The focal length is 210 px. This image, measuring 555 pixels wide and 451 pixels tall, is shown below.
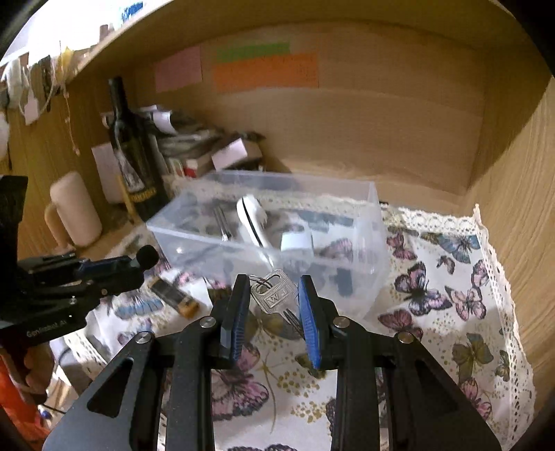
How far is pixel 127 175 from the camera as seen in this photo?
309 millimetres

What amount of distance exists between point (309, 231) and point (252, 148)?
19.0cm

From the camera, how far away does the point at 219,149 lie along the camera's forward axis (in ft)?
1.19

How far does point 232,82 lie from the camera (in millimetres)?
340

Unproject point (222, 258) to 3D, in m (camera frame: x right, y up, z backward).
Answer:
(-0.050, -0.028, -0.209)

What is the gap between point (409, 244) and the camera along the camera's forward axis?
0.27m

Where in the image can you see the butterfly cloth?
(451,298)

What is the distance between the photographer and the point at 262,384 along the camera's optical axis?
5.90 inches

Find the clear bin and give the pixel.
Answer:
(376, 222)

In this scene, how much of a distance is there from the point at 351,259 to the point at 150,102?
0.57 metres

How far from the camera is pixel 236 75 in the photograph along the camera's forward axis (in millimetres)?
329

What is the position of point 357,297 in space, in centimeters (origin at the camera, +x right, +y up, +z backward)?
(7.9, -6.1, -17.9)

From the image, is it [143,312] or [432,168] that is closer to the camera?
[143,312]

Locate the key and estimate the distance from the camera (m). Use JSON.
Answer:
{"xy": [276, 294], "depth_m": 0.122}

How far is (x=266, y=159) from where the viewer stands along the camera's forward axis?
42.2 centimetres

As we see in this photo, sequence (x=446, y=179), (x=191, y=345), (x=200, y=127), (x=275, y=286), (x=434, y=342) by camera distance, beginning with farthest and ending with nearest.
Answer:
1. (x=200, y=127)
2. (x=446, y=179)
3. (x=434, y=342)
4. (x=275, y=286)
5. (x=191, y=345)

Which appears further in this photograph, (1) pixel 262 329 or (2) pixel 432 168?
(2) pixel 432 168

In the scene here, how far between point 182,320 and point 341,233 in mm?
239

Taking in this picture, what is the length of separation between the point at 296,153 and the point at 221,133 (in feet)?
0.55

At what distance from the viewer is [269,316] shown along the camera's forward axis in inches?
8.13
